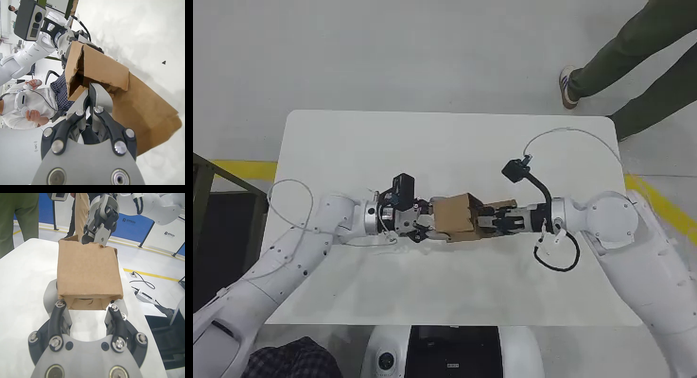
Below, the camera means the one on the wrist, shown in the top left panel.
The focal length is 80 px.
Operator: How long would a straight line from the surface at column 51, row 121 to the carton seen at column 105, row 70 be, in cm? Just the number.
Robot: 88.9
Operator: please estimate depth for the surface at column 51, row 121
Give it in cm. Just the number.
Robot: 82.1
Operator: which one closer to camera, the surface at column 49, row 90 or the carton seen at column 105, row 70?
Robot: carton seen at column 105, row 70
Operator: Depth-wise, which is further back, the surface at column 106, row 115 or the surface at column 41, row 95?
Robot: surface at column 41, row 95
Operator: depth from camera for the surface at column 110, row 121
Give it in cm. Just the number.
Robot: 7.3
